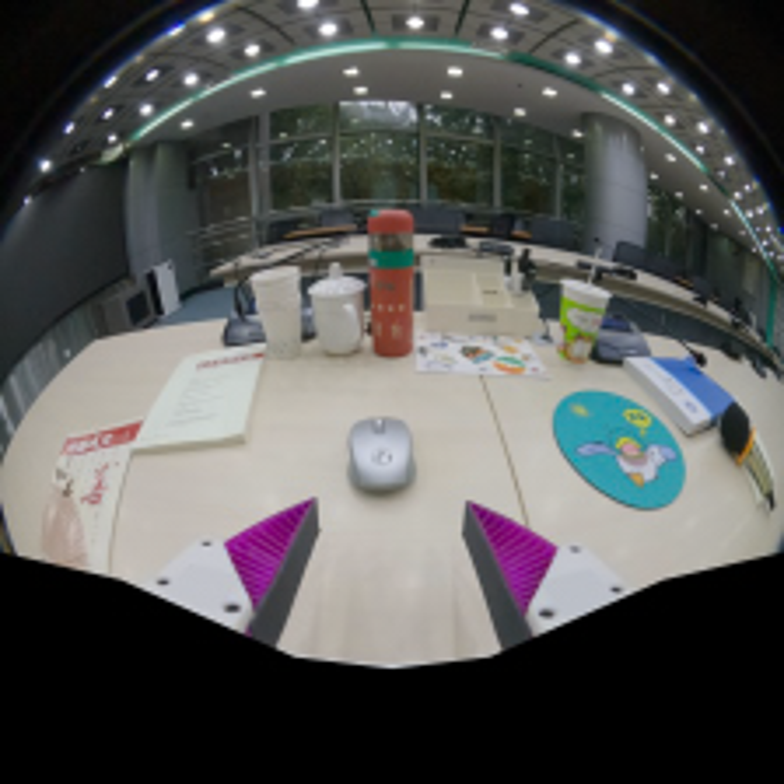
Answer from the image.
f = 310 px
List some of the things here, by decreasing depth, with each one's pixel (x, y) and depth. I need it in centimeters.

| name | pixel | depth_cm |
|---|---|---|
| beige box | [470, 295] | 56.4 |
| sticker sheet | [435, 351] | 49.7 |
| white paper cup | [281, 327] | 45.2 |
| white lidded mug | [337, 299] | 41.9 |
| white paper cup | [582, 306] | 39.1 |
| red thermos bottle | [390, 232] | 37.8 |
| white paper booklet | [208, 400] | 37.1 |
| teal round mouse pad | [614, 442] | 30.1 |
| silver computer mouse | [379, 446] | 27.8 |

